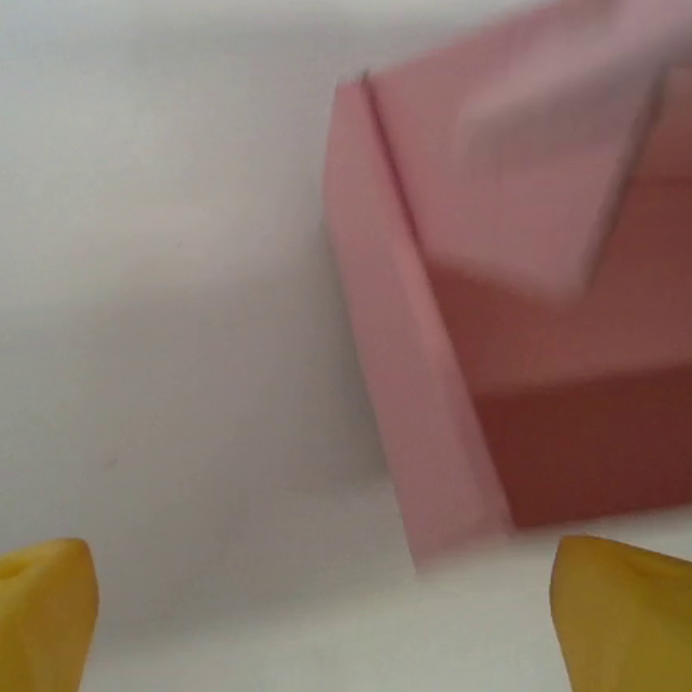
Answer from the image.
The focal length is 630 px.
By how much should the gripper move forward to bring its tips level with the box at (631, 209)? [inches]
around 4.7 in
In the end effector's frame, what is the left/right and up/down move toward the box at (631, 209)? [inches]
right: 3.6 in; up: 0.9 in
